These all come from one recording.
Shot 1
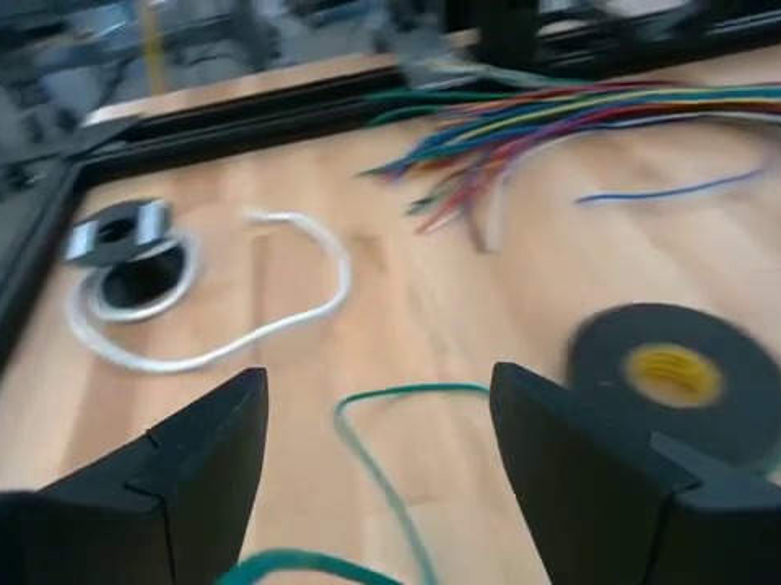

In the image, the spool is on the right.
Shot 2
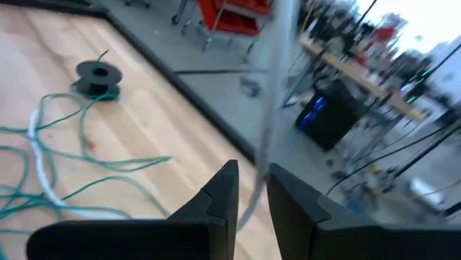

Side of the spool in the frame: left.
